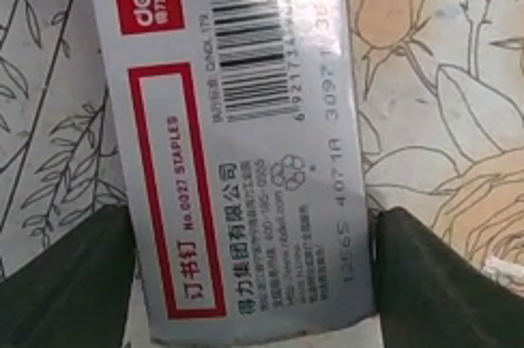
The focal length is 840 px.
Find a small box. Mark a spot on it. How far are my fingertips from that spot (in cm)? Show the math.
Where the fingertips would meet: pixel (249, 221), depth ≈ 14.9 cm
Small box: pixel (220, 9), depth ≈ 12.5 cm
Forward = object depth - fingertip depth = 12.5 - 14.9 = -2.4 cm
Right of the fingertips ≈ -0.4 cm
Down from the fingertips ≈ -3.5 cm
Distance = √(forward² + right² + down²) = √((-2.4)² + (-0.4)² + (-3.5)²) = 4.3 cm
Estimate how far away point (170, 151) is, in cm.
13.2
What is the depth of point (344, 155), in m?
0.131
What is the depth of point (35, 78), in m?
0.145
